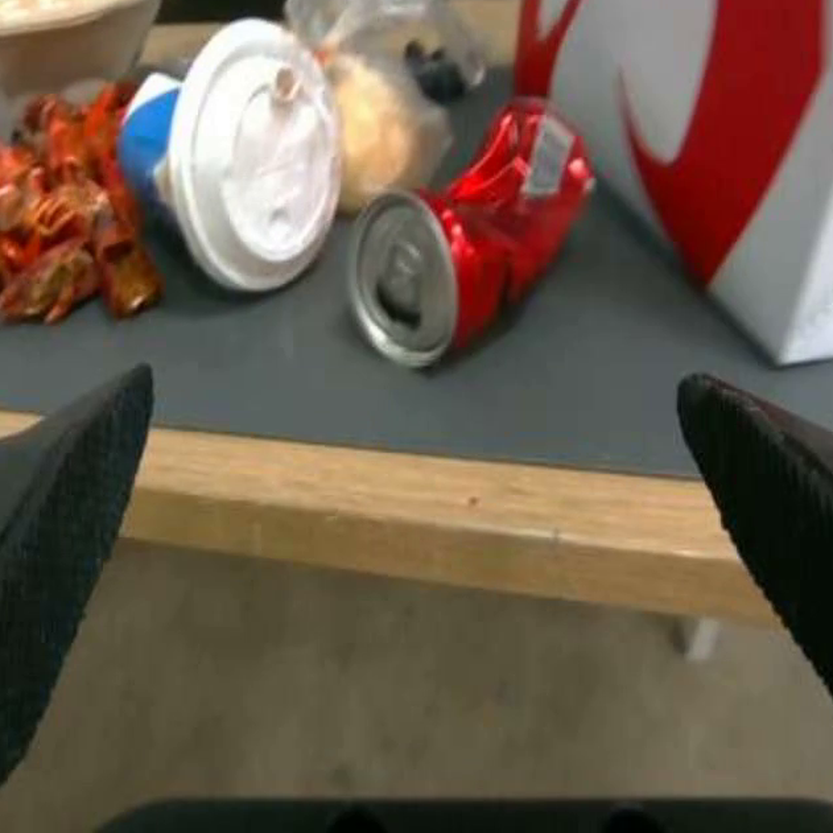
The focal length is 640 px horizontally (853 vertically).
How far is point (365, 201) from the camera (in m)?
0.352
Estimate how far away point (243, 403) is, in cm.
25.7
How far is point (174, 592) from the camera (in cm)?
118.1
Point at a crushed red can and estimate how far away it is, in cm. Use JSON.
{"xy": [469, 233], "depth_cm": 24.2}
